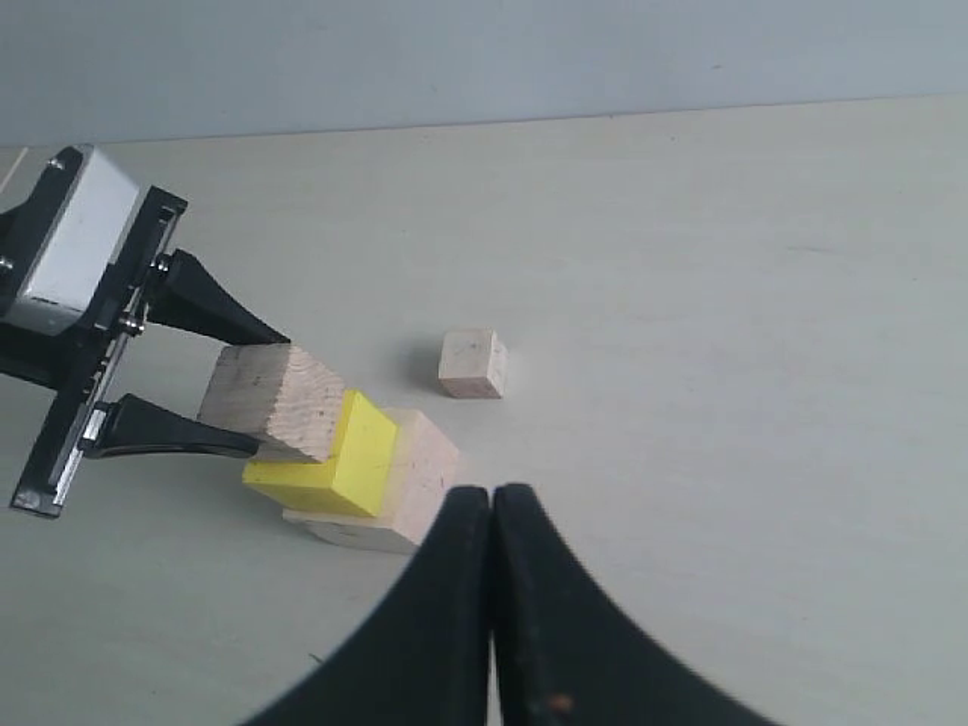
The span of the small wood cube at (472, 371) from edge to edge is 1.9 in.
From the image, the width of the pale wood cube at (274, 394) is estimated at 2.8 in.
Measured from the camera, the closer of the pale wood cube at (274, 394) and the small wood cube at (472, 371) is the pale wood cube.
